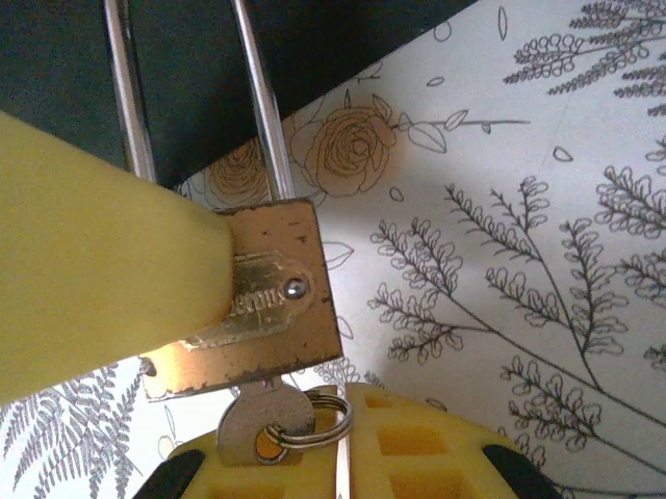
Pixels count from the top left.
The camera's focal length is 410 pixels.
Calling sorted(objects, key=lambda o: o.y) on pixel coordinates with y pointing down, which is last, the slim pale-metal key at (255,426) or the thin silvery shackle at (265,115)? the slim pale-metal key
If this photo were turned upside down, which would then appear higher in it: the slim pale-metal key at (255,426) or the small brass-coloured padlock at (297,333)? the slim pale-metal key
